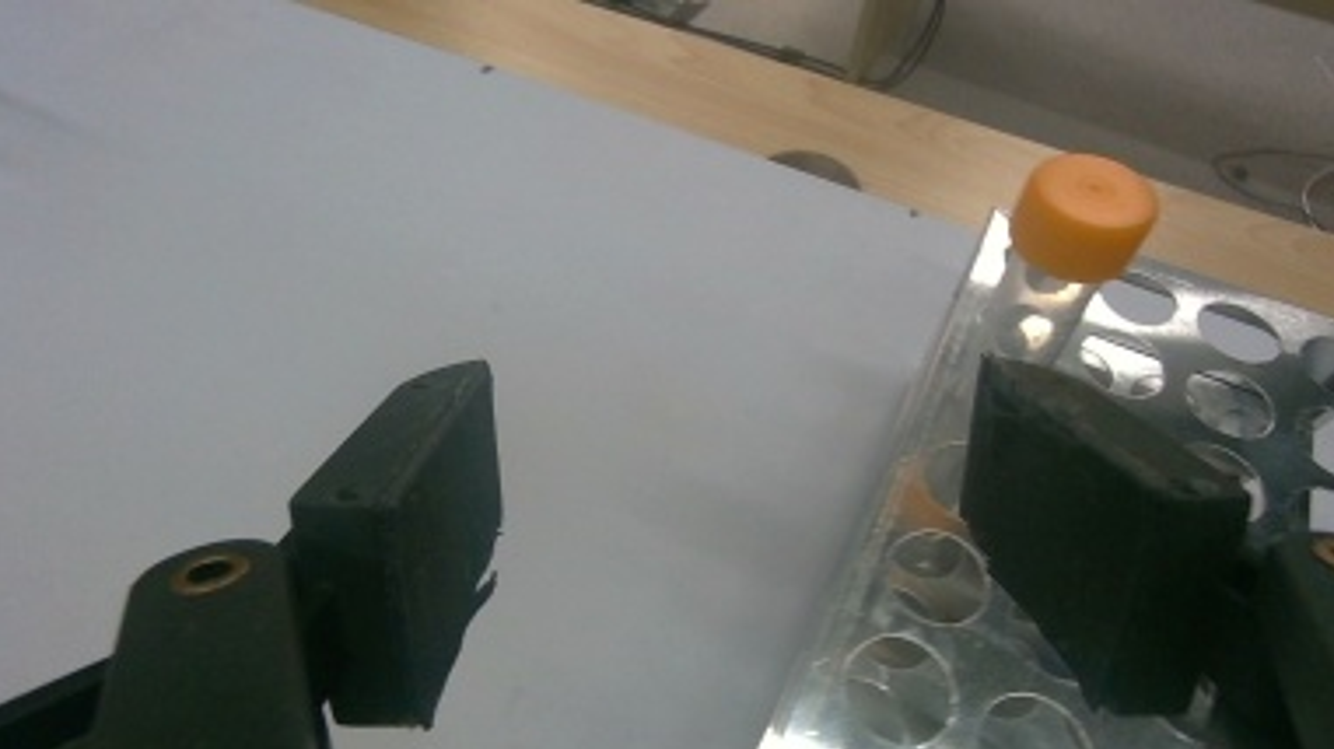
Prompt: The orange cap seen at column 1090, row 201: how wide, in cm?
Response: Looks like 2.0 cm.

